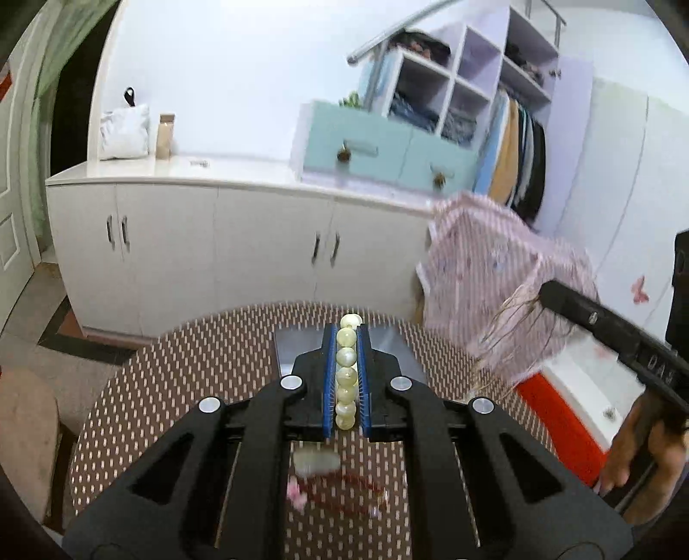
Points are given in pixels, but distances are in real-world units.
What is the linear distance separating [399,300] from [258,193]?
738 millimetres

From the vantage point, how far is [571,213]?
989 mm

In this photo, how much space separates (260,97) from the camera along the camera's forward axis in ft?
3.159

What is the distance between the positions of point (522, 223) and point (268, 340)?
1.185 metres

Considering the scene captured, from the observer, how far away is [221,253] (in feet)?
2.689

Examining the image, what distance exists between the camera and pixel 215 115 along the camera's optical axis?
3.092ft

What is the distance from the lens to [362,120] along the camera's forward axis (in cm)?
81.6

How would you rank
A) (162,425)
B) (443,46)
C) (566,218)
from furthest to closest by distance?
1. (566,218)
2. (443,46)
3. (162,425)

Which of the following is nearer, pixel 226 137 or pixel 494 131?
pixel 494 131

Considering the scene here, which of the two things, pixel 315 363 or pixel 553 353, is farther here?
pixel 553 353

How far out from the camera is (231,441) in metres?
0.061

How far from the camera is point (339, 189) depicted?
0.891 m

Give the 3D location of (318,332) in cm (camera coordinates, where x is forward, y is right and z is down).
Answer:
(27.1, -2.9, 6.9)

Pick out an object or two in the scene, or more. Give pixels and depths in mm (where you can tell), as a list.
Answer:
- dotted table (194,366): 250 mm
- jade pendant (317,460): 193 mm
- dark box (297,349)
- pale yellow bead bracelet (346,357)

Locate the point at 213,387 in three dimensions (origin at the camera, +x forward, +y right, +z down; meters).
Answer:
(0.237, -0.140, 0.128)

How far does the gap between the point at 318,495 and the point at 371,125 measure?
0.963 meters

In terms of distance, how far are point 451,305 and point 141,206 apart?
1.132m

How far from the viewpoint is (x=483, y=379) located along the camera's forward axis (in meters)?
0.337
